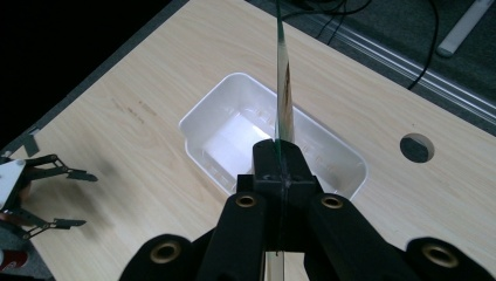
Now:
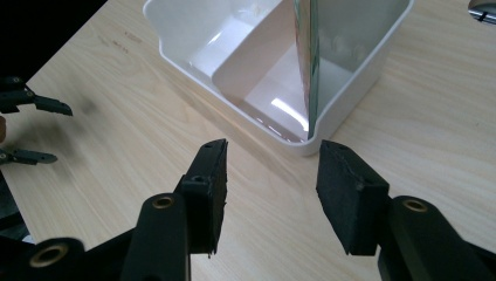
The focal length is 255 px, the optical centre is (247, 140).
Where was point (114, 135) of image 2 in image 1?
[135, 202]
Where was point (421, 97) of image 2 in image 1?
[367, 207]
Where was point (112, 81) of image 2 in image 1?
[130, 149]
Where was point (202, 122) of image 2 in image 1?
[214, 202]
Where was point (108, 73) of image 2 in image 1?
[125, 140]
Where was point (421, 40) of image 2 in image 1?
[371, 163]
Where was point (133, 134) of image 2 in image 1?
[154, 204]
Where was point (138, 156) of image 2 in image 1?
[160, 225]
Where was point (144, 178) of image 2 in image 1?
hidden
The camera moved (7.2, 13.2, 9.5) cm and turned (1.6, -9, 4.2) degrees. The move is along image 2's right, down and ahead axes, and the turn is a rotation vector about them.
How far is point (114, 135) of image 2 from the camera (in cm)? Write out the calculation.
Same point in image 1: (135, 202)
Lens distortion: small
Corrected for the turn = (135, 202) rotated by (-1.6, 9, -4.2) degrees = (184, 212)
Shift in y = 212 - 135 = 77 px
Pixels from centre = 212 - 140 = 72 px
Depth = (focal length * move down - pixels from centre * move ahead) / shift = (255 * 13.2 - 72 * 9.5) / 77 = (3366 - 684) / 77 = 2682 / 77 = 34.8 cm
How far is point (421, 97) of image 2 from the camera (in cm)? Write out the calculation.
Same point in image 1: (367, 207)
Lens distortion: small
Corrected for the turn = (367, 207) rotated by (-1.6, 9, -4.2) degrees = (427, 210)
Shift in y = 210 - 97 = 113 px
Pixels from centre = 210 - 140 = 70 px
Depth = (focal length * move down - pixels from centre * move ahead) / shift = (255 * 13.2 - 70 * 9.5) / 113 = (3366 - 665) / 113 = 2701 / 113 = 23.9 cm
